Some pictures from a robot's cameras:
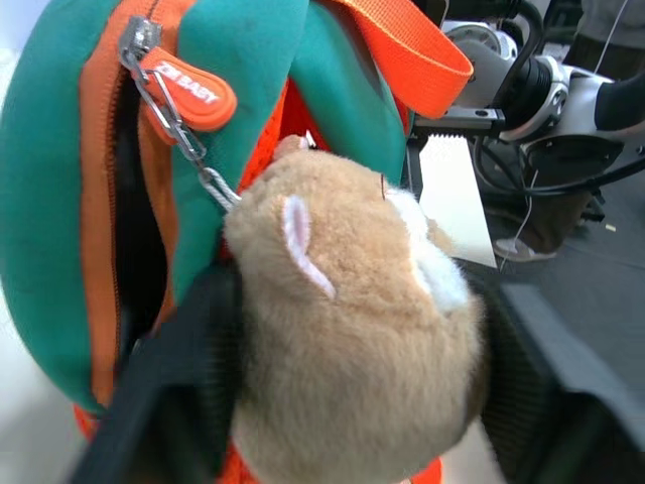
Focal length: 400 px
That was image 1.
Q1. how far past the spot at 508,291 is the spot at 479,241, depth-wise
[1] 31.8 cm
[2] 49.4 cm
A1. [1] 31.8 cm

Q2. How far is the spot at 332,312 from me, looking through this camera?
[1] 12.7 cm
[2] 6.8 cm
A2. [2] 6.8 cm

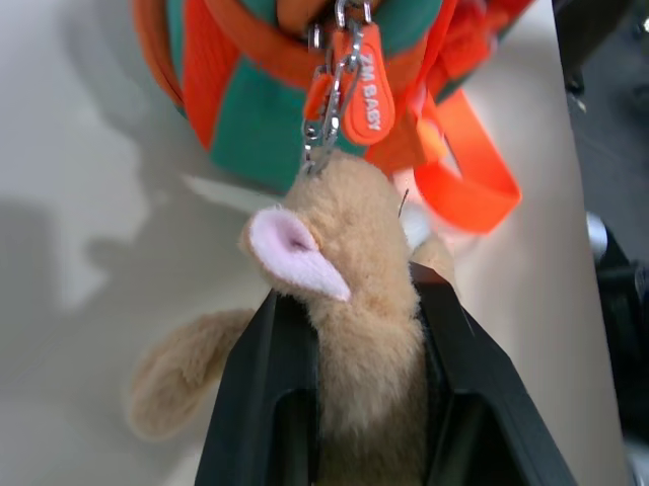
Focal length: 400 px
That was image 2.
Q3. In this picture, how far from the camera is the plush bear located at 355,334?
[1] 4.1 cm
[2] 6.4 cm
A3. [2] 6.4 cm

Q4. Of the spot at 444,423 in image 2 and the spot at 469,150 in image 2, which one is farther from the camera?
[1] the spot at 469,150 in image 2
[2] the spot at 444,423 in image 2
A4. [1] the spot at 469,150 in image 2

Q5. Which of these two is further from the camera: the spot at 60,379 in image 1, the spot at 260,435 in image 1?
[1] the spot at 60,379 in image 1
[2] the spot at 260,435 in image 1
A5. [1] the spot at 60,379 in image 1

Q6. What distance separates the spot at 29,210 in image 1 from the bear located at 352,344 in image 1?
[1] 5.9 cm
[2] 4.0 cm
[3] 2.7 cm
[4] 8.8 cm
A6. [4] 8.8 cm

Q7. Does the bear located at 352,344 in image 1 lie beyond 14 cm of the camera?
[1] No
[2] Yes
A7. [1] No

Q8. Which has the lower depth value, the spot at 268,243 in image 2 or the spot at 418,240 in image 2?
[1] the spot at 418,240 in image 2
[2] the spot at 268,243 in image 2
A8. [2] the spot at 268,243 in image 2

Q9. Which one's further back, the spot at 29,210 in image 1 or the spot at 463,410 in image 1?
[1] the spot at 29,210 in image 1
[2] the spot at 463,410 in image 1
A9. [1] the spot at 29,210 in image 1

